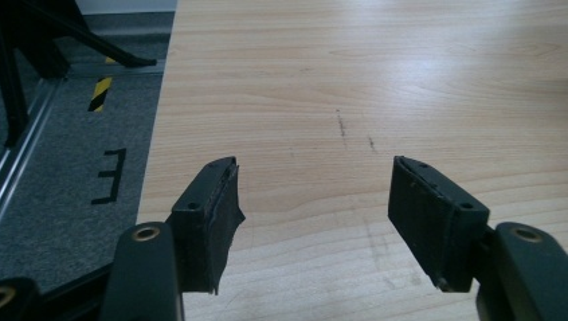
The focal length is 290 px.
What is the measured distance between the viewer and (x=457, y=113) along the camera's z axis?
0.240 m

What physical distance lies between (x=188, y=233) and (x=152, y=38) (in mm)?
1151

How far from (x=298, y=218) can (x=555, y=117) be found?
23.7cm

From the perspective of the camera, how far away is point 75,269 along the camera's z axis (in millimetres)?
611

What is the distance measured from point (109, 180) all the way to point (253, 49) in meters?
0.636

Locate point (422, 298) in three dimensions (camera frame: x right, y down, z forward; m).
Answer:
(0.075, 0.075, 0.158)

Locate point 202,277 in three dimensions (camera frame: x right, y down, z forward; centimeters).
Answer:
(-2.1, 3.0, 7.3)

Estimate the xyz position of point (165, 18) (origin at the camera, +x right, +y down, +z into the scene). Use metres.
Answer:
(-0.451, -0.544, 1.101)

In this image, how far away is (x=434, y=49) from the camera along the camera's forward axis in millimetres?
290

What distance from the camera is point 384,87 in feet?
0.832

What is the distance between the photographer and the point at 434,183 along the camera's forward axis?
0.083 m

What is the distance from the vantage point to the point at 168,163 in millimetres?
200

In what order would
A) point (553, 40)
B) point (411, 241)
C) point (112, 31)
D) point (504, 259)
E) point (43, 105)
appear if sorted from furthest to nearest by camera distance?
point (112, 31), point (43, 105), point (553, 40), point (411, 241), point (504, 259)

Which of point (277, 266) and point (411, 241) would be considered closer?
point (411, 241)

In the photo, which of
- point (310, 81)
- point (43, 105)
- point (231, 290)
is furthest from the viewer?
point (43, 105)

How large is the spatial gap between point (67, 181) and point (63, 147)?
12.2 centimetres

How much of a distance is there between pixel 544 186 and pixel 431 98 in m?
0.101

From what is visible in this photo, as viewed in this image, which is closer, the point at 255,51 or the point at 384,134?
the point at 384,134

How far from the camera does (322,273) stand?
0.163 meters

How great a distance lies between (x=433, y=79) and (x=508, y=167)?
98 mm

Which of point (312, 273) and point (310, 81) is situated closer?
point (312, 273)

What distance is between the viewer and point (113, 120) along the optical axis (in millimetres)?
842

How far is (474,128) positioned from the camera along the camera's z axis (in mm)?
231
